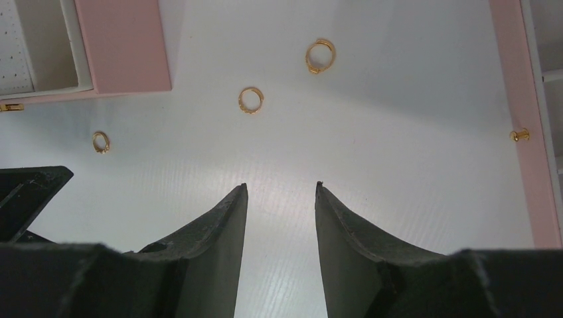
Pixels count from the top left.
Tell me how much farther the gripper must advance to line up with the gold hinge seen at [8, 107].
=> 8.8 centimetres
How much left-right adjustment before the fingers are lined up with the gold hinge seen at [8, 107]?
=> left: 21.0 centimetres
